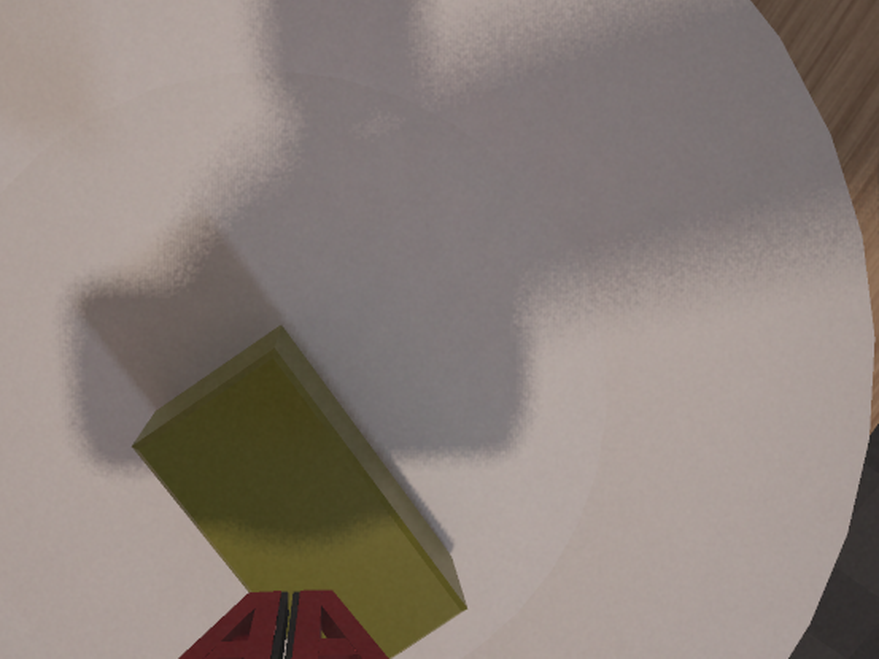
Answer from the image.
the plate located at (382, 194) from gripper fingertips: 85 mm
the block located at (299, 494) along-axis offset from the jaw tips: 36 mm
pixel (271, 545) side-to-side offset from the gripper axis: Left: 7 mm
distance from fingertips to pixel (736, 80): 132 mm
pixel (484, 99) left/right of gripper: Right
